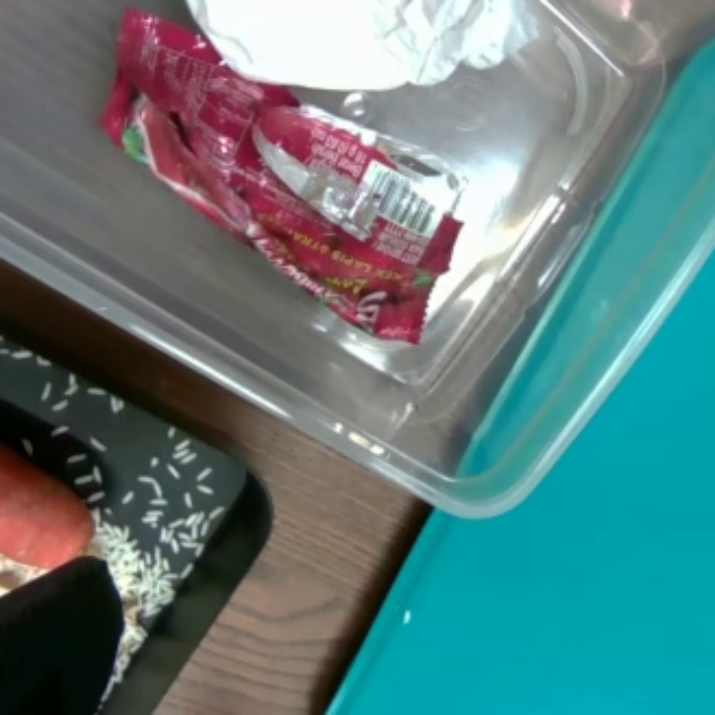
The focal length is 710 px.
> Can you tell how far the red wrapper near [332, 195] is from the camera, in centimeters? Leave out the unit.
25.8
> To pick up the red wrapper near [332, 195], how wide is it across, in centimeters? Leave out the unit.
5.3
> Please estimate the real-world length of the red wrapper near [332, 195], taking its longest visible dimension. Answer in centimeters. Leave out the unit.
12.5
